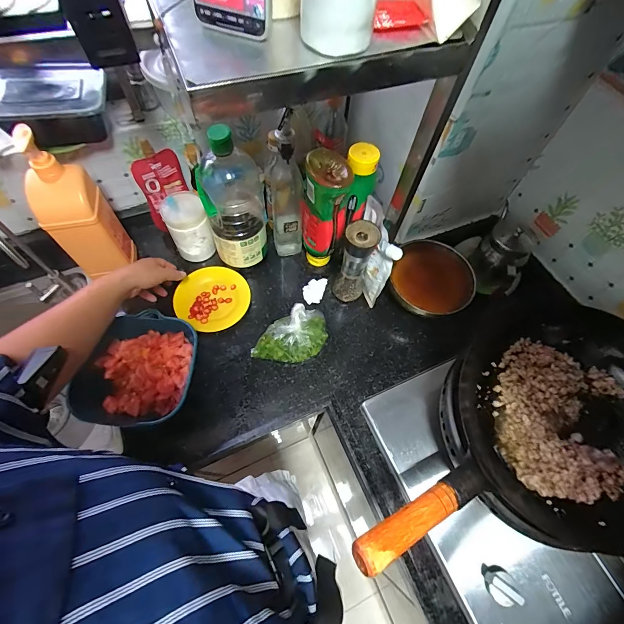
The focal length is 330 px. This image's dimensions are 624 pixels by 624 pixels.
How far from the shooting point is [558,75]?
48.1 centimetres

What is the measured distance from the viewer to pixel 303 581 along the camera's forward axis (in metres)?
0.35

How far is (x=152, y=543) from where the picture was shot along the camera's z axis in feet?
0.71

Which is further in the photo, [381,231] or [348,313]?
[348,313]

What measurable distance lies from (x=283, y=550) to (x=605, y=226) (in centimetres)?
71.9

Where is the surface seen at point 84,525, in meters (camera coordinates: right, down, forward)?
(-0.139, 0.131, 0.201)

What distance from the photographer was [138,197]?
70.7cm

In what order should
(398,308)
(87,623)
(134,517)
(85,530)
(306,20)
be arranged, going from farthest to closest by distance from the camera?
(398,308) > (306,20) > (134,517) > (85,530) > (87,623)

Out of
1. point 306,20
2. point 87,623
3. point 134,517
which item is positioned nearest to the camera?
point 87,623

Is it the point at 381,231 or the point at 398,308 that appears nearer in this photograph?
the point at 381,231

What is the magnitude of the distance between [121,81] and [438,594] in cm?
99.0

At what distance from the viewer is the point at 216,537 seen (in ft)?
0.88

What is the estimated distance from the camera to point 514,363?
0.54 metres

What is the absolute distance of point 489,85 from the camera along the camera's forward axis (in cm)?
44.5

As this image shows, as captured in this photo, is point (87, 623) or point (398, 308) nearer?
point (87, 623)

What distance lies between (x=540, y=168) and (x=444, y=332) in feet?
1.24

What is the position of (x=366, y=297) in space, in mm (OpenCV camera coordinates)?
(113, -31, 687)

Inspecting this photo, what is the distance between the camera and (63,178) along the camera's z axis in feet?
1.69

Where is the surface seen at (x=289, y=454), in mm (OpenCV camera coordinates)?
(-88, 550, 1272)

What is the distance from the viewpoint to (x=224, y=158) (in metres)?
0.51

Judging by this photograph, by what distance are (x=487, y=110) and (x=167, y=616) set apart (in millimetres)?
655

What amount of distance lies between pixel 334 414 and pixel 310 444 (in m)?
0.75

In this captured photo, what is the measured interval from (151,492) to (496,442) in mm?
486
